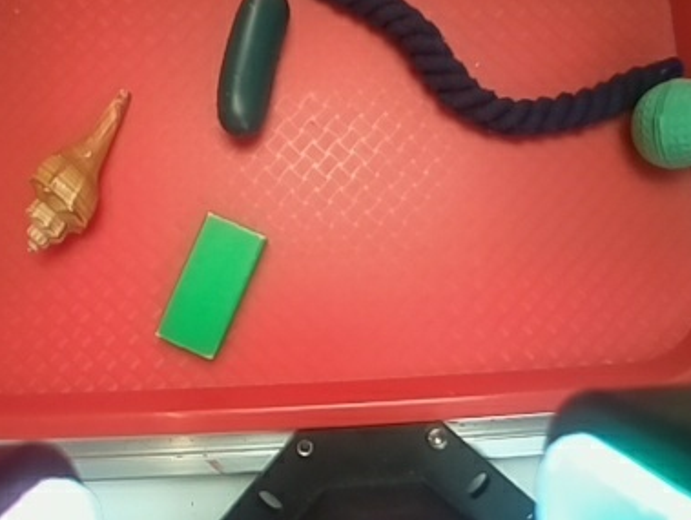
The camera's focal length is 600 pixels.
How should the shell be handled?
Gently, avoiding pressure on its thin tip.
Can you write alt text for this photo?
A red tray holding a golden-brown spiral shell, a green block, a dark green rounded cylinder, a dark rope and a green ball, seen from above a gripper.
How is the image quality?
The image is slightly soft, with a bright sheen on the tray and glare near the bottom corners.
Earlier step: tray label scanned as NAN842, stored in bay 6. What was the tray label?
NAN842
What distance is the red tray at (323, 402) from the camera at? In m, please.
0.265 meters
